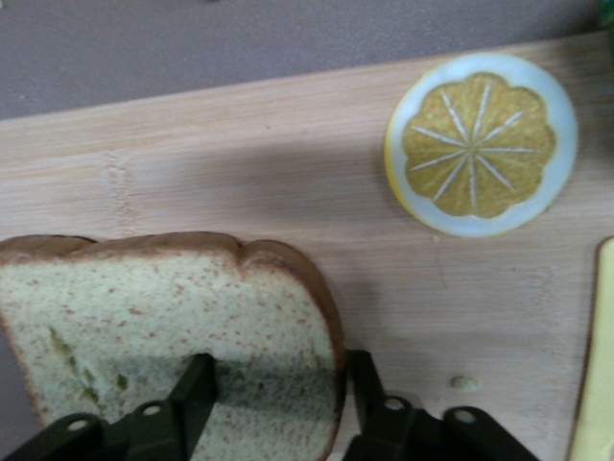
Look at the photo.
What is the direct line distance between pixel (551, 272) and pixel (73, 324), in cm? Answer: Roughly 18.7 centimetres.
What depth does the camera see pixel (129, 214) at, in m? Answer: Roughly 0.154 metres.
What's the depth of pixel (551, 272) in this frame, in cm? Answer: Roughly 13.1 centimetres.
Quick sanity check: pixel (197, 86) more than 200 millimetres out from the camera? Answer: No.
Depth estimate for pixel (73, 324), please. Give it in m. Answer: Roughly 0.153 metres.
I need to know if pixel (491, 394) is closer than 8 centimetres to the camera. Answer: No.
